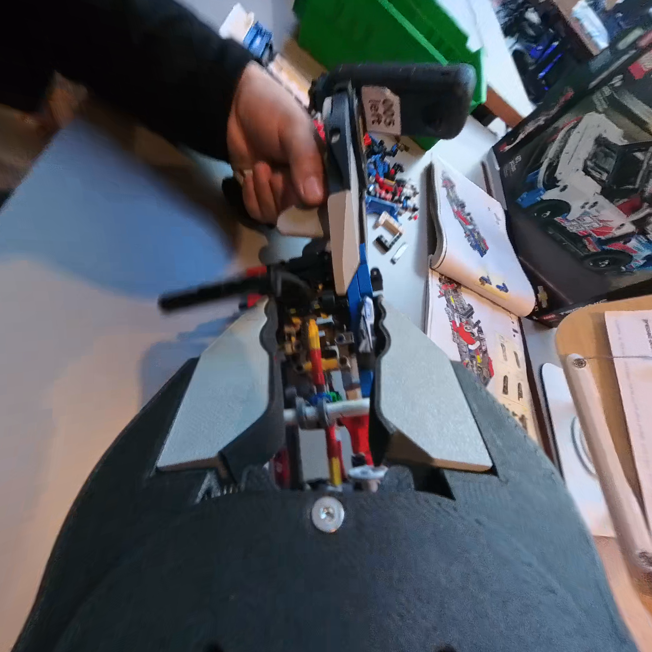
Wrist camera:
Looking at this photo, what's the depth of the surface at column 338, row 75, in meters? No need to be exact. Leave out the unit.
0.21
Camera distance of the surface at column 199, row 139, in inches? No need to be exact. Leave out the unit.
9
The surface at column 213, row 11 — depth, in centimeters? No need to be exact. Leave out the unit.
34
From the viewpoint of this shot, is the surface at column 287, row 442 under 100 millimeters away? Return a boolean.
false
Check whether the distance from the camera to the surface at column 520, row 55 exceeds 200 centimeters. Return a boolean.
true
